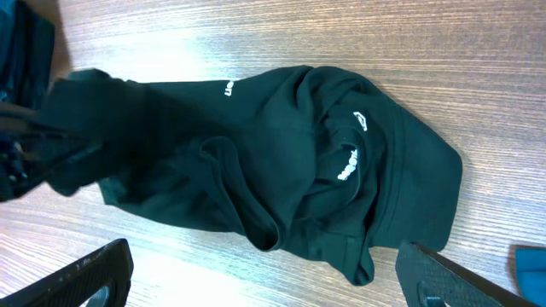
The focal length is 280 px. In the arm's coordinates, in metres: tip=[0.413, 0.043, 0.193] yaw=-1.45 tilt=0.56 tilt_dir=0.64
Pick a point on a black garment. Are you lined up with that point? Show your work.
Black garment: at (281, 157)
Spot straight below the gripper: (327, 198)
Error right in the picture: about -0.040 m
Error up in the picture: about 0.040 m
Picture right, in the arm's axes = (cos(yaw), sin(yaw)) = (cos(-1.45), sin(-1.45)) = (0.121, -0.993)
Picture up, in the arm's axes = (-sin(yaw), cos(yaw)) = (0.993, 0.121)
Move = error right * picture right + error up * picture up = -0.040 * (0.121, -0.993) + 0.040 * (0.993, 0.121) = (0.035, 0.045) m
New position = tip + move = (0.413, 0.043) + (0.035, 0.045) = (0.448, 0.088) m
Length of the move = sqrt(0.035^2 + 0.045^2) = 0.057 m
Lined up (within 0.02 m)? 0.057 >= 0.02, so no
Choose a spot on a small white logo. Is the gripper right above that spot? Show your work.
Small white logo: at (359, 115)
Spot straight below the gripper: (327, 198)
Error right in the picture: about 0.031 m
Error up in the picture: about 0.075 m
Picture right, in the arm's axes = (cos(yaw), sin(yaw)) = (cos(-1.45), sin(-1.45)) = (0.121, -0.993)
Picture up, in the arm's axes = (-sin(yaw), cos(yaw)) = (0.993, 0.121)
Move = error right * picture right + error up * picture up = 0.031 * (0.121, -0.993) + 0.075 * (0.993, 0.121) = (0.078, -0.022) m
New position = tip + move = (0.413, 0.043) + (0.078, -0.022) = (0.491, 0.021) m
Length of the move = sqrt(0.078^2 + (-0.022)^2) = 0.081 m
Lined up (within 0.02 m)? 0.081 >= 0.02, so no
